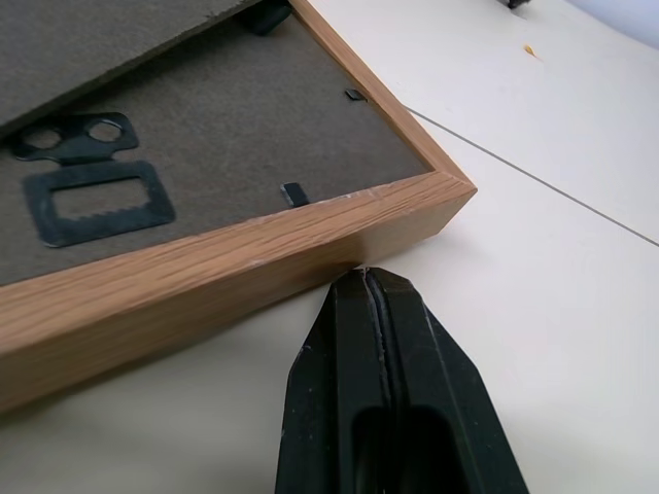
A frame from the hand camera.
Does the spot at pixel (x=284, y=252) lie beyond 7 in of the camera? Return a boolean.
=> false
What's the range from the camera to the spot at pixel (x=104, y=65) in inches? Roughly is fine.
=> 4 in
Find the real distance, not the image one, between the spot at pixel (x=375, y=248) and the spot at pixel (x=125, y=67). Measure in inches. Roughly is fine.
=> 3 in
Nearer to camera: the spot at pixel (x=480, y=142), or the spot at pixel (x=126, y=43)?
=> the spot at pixel (x=126, y=43)
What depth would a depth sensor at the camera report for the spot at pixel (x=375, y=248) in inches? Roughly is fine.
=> 4 in
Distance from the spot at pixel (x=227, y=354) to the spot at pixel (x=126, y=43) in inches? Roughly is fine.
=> 3 in
